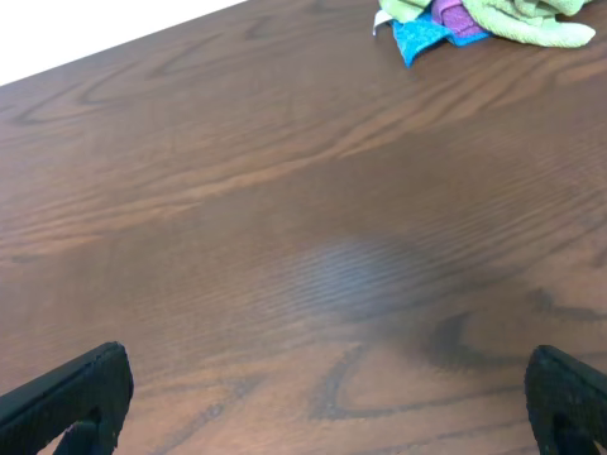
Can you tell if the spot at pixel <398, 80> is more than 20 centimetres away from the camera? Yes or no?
Yes.
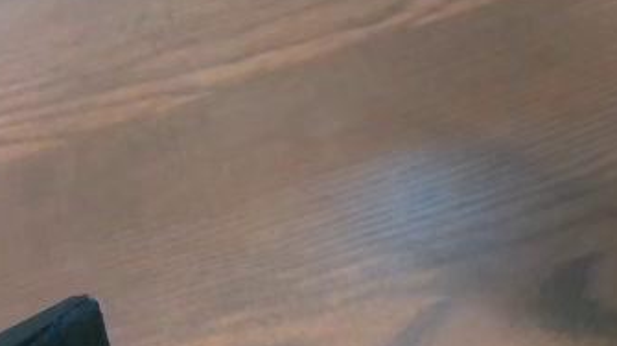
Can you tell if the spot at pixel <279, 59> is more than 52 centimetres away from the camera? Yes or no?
No.
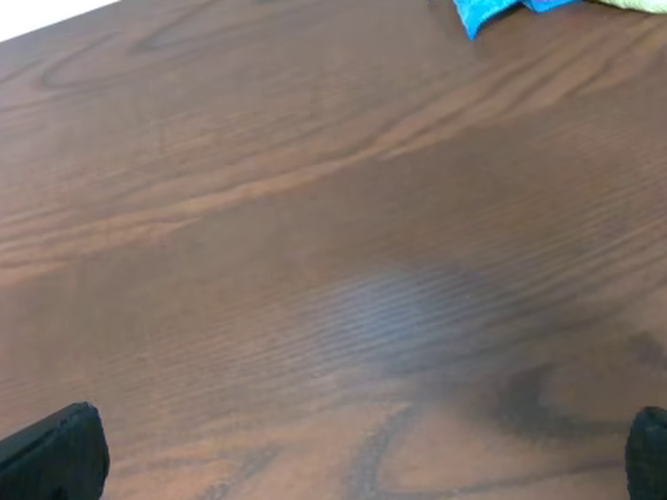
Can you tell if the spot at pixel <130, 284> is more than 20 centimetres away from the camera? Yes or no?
Yes.
